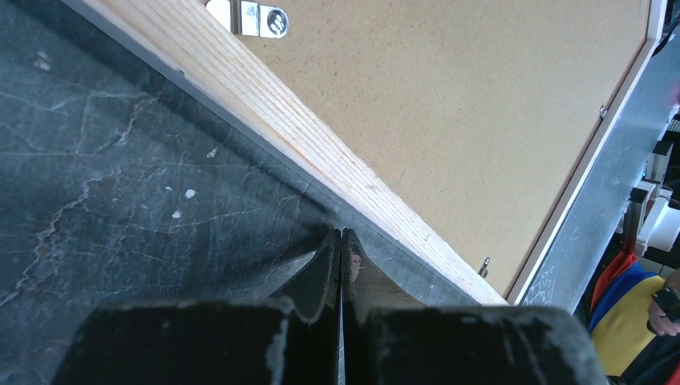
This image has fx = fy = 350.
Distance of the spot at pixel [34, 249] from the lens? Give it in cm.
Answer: About 8.3cm.
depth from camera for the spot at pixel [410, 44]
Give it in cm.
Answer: Looks like 13.5cm.
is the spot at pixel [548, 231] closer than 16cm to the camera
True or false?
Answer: False.
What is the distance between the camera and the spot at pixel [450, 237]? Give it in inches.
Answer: I'd estimate 8.3in.
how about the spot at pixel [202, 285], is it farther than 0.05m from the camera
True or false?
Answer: True.
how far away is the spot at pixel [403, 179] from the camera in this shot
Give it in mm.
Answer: Depth: 161mm.
